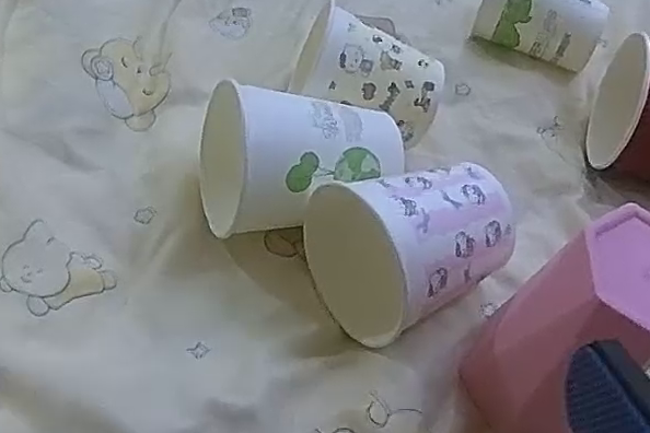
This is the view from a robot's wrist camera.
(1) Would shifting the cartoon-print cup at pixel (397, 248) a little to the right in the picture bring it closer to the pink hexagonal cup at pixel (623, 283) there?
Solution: Yes
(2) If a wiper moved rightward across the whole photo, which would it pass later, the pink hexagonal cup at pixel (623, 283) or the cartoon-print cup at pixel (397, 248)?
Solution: The pink hexagonal cup
